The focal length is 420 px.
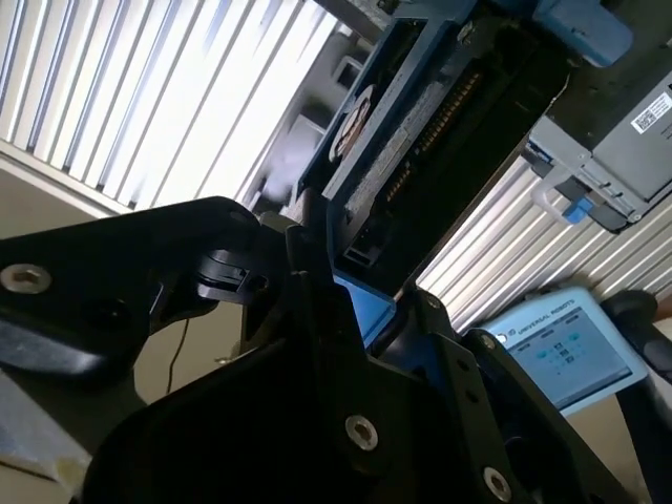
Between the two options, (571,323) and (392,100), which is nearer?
(392,100)

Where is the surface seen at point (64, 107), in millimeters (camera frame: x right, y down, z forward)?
(-293, -156, 445)

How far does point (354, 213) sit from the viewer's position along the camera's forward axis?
134 mm

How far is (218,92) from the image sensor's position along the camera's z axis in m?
0.435

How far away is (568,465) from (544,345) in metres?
0.544

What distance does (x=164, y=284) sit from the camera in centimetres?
9.0

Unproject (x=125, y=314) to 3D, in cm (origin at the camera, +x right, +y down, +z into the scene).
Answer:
(-3.6, 1.1, 7.0)

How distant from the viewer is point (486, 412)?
8.3 centimetres

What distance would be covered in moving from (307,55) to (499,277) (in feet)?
1.189

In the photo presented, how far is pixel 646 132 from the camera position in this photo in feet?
0.941

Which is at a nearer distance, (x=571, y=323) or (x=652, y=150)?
(x=652, y=150)

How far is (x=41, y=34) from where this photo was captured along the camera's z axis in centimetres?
41.0

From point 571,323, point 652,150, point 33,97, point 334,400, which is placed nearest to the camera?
point 334,400

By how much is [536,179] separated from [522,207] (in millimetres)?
37

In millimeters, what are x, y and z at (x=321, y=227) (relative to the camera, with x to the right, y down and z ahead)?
(-4, -7, 130)

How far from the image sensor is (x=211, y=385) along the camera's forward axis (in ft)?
0.227

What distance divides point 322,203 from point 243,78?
33.7 cm

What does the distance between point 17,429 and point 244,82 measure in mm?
423

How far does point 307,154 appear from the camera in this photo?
45.6 centimetres

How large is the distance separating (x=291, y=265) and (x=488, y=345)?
0.194 ft

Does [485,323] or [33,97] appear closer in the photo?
[33,97]

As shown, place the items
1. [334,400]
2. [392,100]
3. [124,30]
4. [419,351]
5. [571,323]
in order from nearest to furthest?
1. [334,400]
2. [419,351]
3. [392,100]
4. [124,30]
5. [571,323]

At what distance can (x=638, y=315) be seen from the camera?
1.815ft
